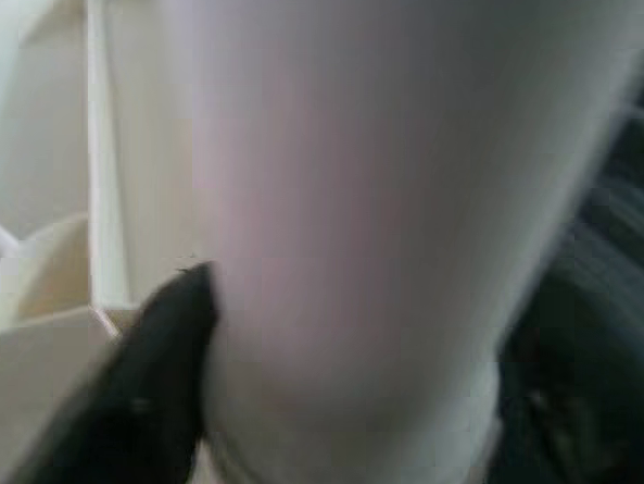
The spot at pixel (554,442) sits 6.1 cm from the camera.
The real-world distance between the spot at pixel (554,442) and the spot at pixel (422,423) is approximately 1.9 cm.
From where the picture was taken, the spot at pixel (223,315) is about 7.0 cm away.
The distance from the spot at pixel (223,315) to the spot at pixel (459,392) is 3.7 cm.
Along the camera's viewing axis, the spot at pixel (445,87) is 4.2 cm out.
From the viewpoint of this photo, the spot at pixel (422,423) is 5.9 cm away.
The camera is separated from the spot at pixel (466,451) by 6.1 cm.
